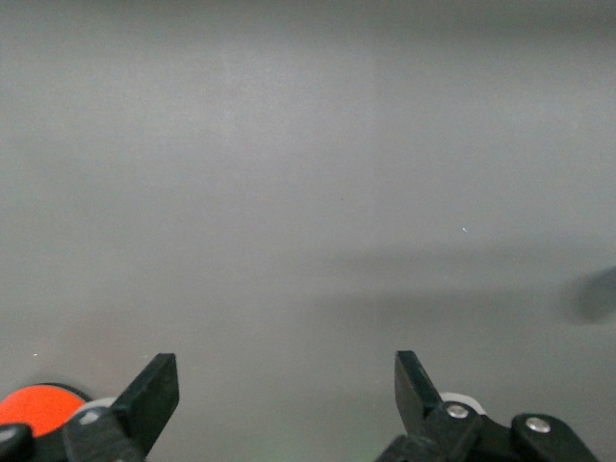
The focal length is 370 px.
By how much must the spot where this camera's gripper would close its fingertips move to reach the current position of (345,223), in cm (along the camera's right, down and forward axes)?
(6.2, -7.9, 39.8)

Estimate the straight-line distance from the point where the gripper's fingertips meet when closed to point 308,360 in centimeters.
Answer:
46.2

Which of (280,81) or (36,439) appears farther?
(280,81)

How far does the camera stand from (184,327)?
0.598m

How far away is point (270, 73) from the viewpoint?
1.722 feet

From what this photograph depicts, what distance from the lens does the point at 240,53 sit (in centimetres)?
52.0

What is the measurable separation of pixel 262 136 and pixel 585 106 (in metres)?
0.463

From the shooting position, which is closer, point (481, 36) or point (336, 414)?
point (481, 36)

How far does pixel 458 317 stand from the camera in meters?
0.587

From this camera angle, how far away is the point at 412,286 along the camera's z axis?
1.899 ft

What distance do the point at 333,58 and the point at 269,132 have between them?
13.7 cm

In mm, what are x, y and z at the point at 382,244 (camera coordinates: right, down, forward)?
(109, 15, 568)

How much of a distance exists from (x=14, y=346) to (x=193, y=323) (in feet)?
0.989

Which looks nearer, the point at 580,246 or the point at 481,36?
the point at 481,36

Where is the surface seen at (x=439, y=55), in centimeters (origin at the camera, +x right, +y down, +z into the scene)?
(17.9, -25.1, 51.7)

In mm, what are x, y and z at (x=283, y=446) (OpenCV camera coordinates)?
(-47, 360, 633)

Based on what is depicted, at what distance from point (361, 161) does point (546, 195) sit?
0.920 feet

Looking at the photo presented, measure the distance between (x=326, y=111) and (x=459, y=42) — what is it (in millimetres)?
205

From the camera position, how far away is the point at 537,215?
21.87 inches

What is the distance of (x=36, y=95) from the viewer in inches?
21.08

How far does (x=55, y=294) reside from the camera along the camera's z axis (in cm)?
59.1

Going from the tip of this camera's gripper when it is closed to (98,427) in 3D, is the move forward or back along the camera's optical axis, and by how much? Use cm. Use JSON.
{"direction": "back", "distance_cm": 6.2}

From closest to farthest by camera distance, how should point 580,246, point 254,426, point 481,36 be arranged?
point 481,36 → point 580,246 → point 254,426

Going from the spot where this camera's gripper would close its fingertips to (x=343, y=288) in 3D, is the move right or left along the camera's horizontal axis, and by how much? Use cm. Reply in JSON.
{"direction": "right", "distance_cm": 6.0}

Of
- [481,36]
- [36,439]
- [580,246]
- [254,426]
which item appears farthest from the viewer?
[254,426]

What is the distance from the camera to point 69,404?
1.930 feet

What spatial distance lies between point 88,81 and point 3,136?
0.507 feet
